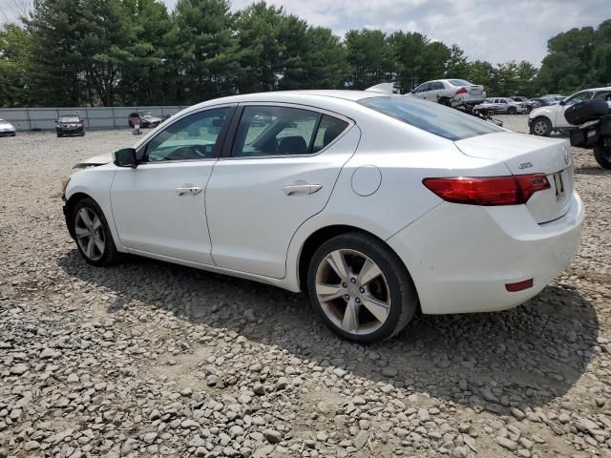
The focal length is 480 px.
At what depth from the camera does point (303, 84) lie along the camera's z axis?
52.8 m

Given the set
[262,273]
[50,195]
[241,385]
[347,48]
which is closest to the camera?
[241,385]

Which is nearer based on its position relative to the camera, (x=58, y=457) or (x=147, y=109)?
(x=58, y=457)

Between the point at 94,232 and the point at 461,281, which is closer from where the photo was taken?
the point at 461,281

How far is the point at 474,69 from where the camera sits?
78.9 m

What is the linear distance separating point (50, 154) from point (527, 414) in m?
18.5

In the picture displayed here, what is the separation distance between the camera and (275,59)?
169ft

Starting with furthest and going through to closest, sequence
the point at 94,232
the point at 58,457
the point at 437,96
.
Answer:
the point at 437,96
the point at 94,232
the point at 58,457

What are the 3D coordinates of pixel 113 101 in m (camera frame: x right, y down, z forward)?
(-19.32, -12.80, 47.97)

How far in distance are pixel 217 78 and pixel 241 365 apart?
49753 millimetres

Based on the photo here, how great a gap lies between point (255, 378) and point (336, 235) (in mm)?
1015

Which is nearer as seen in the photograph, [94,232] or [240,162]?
[240,162]

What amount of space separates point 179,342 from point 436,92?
25.3 metres

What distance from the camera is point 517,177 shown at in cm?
259

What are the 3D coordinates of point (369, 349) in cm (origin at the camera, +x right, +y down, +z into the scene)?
(41, 78, 307)

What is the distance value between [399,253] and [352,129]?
865mm

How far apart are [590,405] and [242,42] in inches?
2064

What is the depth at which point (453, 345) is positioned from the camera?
3.10 meters

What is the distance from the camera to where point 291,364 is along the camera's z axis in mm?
2994

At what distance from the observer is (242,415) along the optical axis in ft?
8.34

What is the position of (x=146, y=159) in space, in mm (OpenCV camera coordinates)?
(-1392, -606, 4184)

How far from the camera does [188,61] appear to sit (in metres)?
46.4

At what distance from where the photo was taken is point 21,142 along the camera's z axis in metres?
24.6
